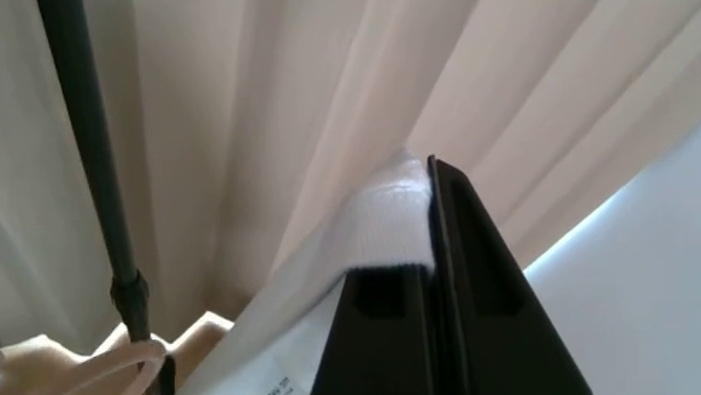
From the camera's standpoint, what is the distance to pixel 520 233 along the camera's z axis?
1.17m

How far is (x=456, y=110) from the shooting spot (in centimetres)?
72.6

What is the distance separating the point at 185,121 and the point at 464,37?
396 mm

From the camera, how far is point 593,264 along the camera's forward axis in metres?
1.11

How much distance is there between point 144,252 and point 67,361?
0.52 metres

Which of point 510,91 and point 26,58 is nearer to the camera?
point 26,58

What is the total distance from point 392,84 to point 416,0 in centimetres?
13.2

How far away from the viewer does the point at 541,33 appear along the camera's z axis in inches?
24.82

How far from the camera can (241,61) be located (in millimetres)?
647

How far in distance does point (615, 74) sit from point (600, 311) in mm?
621

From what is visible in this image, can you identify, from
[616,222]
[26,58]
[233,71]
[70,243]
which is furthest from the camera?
[616,222]

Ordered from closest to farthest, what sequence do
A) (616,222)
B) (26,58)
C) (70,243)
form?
1. (26,58)
2. (70,243)
3. (616,222)

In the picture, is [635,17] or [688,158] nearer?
[635,17]

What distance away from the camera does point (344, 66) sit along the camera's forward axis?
1.948ft

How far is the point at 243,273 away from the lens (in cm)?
104.6

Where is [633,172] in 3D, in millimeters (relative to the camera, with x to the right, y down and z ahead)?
(641, -56, 990)

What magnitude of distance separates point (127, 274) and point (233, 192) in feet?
1.36

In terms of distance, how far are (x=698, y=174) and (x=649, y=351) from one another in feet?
1.31

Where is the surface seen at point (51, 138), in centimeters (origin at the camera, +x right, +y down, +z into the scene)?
(-39.9, -8.0, 65.1)

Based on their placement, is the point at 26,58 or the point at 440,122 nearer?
the point at 26,58

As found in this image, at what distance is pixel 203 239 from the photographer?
37.22 inches

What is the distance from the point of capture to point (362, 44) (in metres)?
0.59

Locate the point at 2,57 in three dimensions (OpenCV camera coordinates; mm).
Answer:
(-375, -151, 526)
